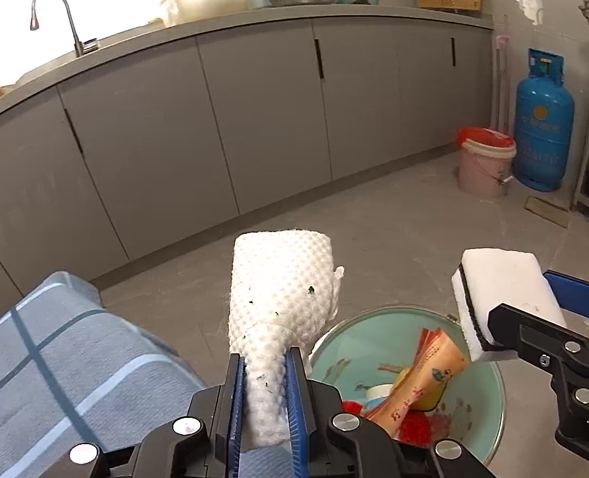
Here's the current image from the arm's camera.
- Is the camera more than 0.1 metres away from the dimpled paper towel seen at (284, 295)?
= Yes
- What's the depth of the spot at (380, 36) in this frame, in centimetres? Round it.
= 114
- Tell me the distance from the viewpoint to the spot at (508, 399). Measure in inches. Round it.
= 24
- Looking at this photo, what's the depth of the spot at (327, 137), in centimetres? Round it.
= 125
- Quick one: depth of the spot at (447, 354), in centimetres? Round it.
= 31
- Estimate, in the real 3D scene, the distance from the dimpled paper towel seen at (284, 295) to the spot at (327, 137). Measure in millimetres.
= 1201
